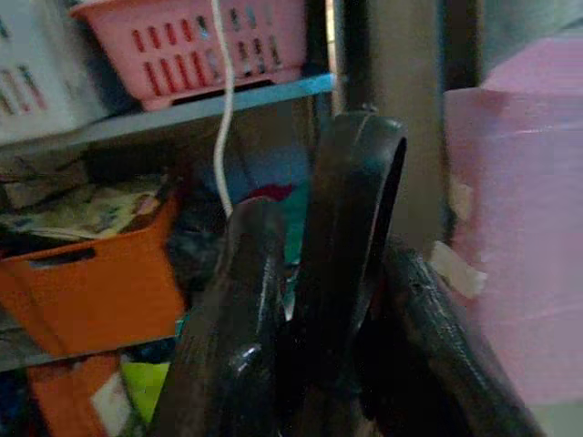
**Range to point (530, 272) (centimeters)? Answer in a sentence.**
It's roughly 31.5 centimetres from the lens.

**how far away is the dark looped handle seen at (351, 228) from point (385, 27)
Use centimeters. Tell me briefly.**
About 39.5 centimetres apart.

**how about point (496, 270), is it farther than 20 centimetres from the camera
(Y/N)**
Y

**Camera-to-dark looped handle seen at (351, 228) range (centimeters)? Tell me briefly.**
Somewhere near 6.0 centimetres.

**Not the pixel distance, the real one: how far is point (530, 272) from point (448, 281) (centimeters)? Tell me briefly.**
Best guess: 6.8 centimetres.

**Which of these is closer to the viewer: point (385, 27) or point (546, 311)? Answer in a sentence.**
The nearer one is point (546, 311).

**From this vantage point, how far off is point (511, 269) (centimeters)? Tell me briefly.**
About 31.2 centimetres from the camera.

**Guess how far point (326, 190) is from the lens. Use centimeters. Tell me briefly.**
Looks like 6.1 centimetres.

